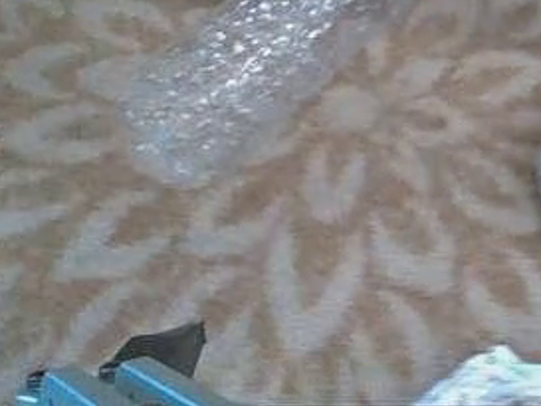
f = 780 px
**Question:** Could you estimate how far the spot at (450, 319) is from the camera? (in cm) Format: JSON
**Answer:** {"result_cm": 33.1}

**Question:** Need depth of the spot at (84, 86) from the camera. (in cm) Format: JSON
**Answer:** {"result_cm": 41.1}

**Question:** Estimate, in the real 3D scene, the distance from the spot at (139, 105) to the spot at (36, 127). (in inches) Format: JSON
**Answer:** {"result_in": 2.0}

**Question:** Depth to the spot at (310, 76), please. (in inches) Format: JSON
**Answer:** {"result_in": 16.0}

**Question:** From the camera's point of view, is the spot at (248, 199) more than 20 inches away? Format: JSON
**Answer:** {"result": false}

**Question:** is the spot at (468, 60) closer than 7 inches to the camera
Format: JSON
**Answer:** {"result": false}

